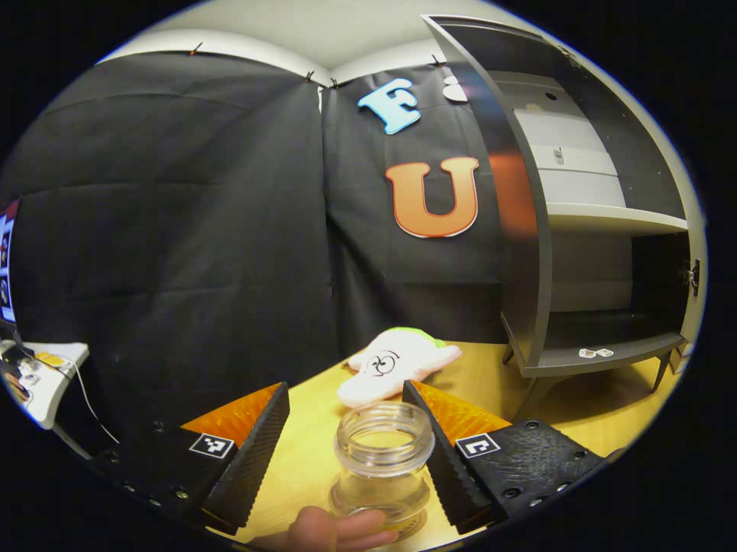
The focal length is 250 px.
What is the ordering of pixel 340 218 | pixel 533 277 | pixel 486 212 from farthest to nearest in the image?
pixel 340 218, pixel 486 212, pixel 533 277

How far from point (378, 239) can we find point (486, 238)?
339 millimetres

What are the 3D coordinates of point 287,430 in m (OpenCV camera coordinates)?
(-0.136, 0.307, 0.330)

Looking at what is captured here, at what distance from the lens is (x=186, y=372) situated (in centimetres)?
52.8

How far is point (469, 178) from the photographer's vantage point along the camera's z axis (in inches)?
24.87

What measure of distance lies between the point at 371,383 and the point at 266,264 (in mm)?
523

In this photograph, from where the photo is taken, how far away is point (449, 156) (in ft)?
2.17

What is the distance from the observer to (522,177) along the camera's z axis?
0.684 feet

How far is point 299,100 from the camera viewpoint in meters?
0.73

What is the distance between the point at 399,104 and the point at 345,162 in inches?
14.25

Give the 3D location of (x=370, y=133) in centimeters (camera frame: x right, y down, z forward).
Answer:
(1.7, -62.2, 79.2)

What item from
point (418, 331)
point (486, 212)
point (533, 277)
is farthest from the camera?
point (486, 212)

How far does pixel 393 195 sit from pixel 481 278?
402 millimetres

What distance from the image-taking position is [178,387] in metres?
0.50

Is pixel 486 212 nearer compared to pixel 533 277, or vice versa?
pixel 533 277

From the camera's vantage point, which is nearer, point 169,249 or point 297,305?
point 169,249

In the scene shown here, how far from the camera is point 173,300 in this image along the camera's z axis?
518 millimetres

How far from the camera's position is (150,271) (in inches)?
18.18

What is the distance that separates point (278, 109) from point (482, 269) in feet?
3.12

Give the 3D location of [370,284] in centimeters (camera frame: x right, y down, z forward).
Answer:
(0.7, 3.4, 81.9)

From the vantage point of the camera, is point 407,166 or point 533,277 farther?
point 407,166

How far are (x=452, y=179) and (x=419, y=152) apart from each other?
16.9 centimetres

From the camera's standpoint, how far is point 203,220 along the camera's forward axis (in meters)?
0.56
